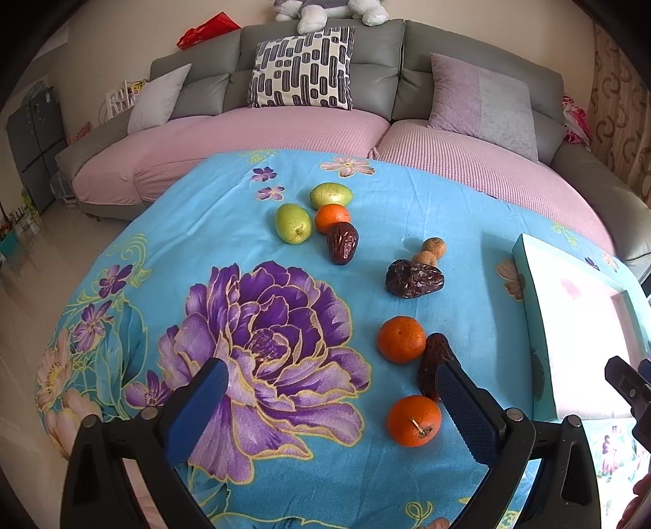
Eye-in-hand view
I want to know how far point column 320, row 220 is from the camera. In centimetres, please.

It's roughly 26.3 centimetres from the lens.

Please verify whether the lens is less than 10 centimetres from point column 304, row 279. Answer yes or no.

no

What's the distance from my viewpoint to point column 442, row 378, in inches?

It's 4.0 inches away.

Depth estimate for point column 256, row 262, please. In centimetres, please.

Looks like 24.4 centimetres.

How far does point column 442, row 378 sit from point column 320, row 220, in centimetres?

The distance is about 20.7 centimetres.

